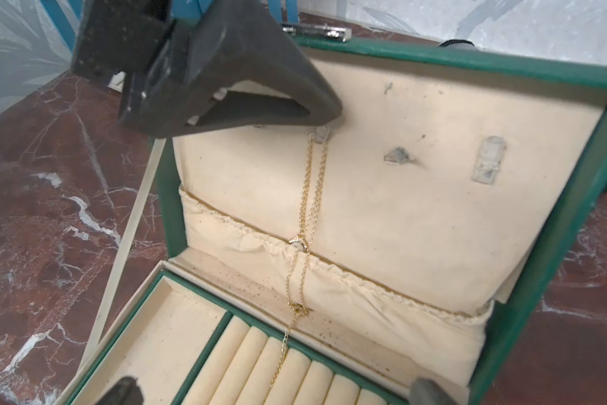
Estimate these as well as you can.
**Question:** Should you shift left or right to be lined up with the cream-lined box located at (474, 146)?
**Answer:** Right.

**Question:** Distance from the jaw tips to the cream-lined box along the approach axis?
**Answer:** 0.076 m.

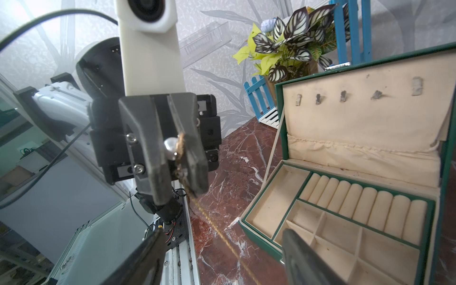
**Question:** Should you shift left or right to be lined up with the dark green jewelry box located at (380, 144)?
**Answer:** Right.

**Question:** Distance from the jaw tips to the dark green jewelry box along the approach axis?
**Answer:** 0.164 m.

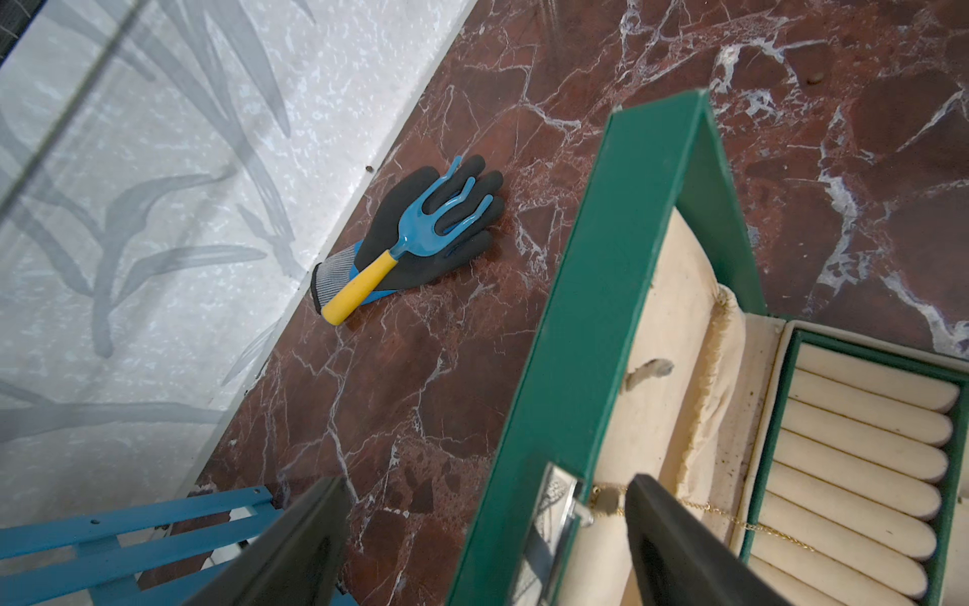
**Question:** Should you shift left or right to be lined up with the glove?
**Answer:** Left.

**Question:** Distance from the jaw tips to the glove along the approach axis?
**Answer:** 0.273 m.

